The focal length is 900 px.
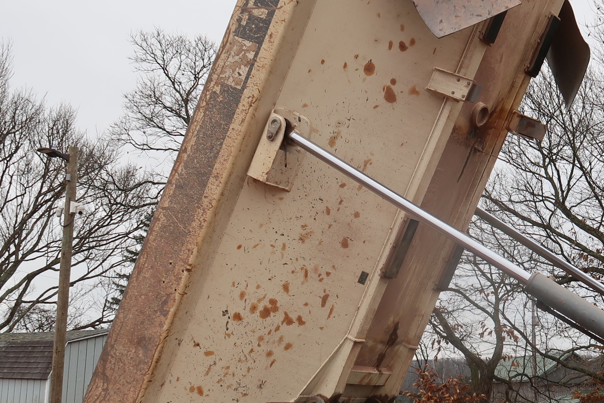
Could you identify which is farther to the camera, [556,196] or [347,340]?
[556,196]

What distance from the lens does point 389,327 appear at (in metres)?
5.20

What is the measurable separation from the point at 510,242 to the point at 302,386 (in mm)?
8587

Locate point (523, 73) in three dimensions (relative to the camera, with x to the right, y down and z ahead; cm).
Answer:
(130, -75, 523)

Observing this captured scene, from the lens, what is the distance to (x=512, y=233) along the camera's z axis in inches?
221

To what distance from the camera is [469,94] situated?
4948mm

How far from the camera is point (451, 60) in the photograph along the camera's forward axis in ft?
16.0

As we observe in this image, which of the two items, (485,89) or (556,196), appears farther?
(556,196)

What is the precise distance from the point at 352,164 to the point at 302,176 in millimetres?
275

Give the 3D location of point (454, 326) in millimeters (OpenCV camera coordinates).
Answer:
(2495, 2044, 14524)

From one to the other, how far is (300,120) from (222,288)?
0.97 m

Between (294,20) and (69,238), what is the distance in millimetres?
14690

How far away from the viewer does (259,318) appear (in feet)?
15.9

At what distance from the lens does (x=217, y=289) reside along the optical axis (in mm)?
4826

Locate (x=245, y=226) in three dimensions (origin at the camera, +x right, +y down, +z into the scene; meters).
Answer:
(-0.29, 0.13, 4.81)

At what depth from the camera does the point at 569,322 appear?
165 inches

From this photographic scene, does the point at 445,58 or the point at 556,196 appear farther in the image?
the point at 556,196

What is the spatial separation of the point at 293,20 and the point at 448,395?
10.3 meters

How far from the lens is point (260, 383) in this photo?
485 cm

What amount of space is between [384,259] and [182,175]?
116cm

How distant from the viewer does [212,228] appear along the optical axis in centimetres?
477
